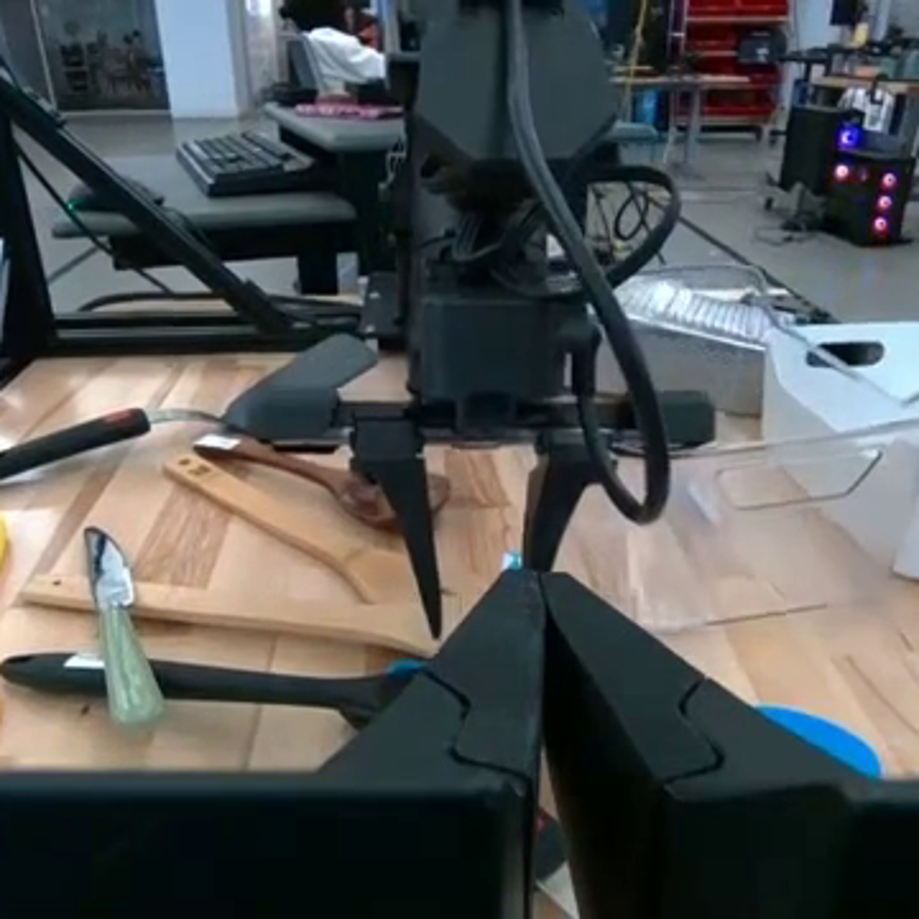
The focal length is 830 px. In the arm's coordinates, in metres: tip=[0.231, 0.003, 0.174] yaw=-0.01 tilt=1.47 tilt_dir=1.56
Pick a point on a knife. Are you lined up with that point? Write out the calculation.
Knife: at (134, 687)
Going straight down, the gripper lands: below the picture
Gap right in the picture: about -0.140 m
Gap up in the picture: about 0.164 m
Picture right, in the arm's axes = (cos(yaw), sin(yaw)) = (cos(-0.01), sin(-0.01)) = (1.000, -0.010)
Picture up, in the arm's axes = (-sin(yaw), cos(yaw)) = (0.010, 1.000)
Move = gap right * picture right + gap up * picture up = -0.140 * (1.000, -0.010) + 0.164 * (0.010, 1.000) = (-0.138, 0.165) m
New position = tip + move = (0.231, 0.003) + (-0.138, 0.165) = (0.093, 0.168) m
Length of the move = sqrt((-0.138)^2 + 0.165^2) = 0.215 m
Lined up (within 0.02 m)? 0.215 >= 0.02, so no
